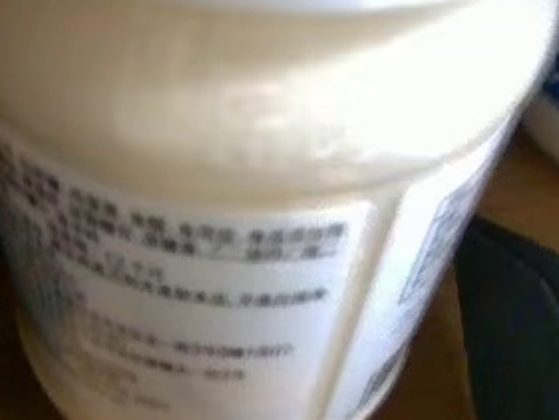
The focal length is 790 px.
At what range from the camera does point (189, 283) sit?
0.067 m

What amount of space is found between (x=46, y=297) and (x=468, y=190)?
0.138 ft

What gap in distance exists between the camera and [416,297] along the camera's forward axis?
0.085 m

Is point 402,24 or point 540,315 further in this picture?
point 540,315

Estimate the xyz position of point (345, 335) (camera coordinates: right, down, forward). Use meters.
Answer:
(0.006, 0.012, 0.079)

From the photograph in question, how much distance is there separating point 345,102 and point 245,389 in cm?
3.5

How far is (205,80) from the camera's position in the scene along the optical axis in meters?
0.056

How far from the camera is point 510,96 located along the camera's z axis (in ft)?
0.216

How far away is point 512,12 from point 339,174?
0.74 inches

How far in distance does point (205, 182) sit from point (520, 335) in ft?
0.160

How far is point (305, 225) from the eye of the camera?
0.064m

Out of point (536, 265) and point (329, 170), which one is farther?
point (536, 265)

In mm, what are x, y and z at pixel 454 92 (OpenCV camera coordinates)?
(13, -9, 61)

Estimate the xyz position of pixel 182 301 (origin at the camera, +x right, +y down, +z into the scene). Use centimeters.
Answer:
(-0.9, 0.8, 6.9)

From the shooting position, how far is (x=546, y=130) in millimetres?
145

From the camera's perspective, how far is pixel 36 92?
5.8 cm

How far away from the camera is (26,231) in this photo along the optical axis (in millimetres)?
72

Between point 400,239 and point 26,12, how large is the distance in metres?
0.037

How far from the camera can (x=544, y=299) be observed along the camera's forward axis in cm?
8.8
